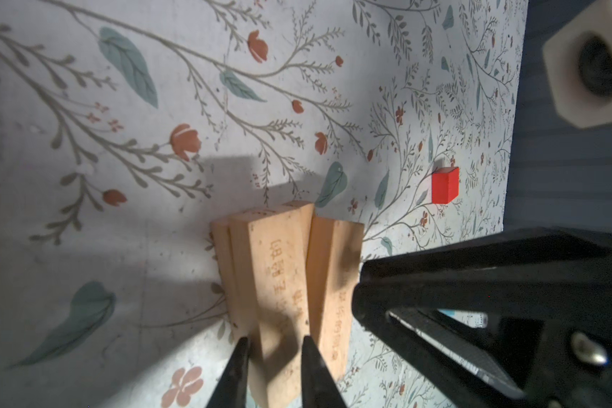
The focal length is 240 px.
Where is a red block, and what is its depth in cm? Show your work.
Location: (446, 175)
Opposite edges: (445, 167), (445, 203)
Size in the image = 203 - 167 = 36 px
Actual size ≈ 3.4 cm
Distance = focal length * actual size / size in the image = 240 * 3.4 / 36 = 22.7 cm
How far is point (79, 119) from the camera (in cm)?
7.2
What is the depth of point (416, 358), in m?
0.093
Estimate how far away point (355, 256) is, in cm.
12.0
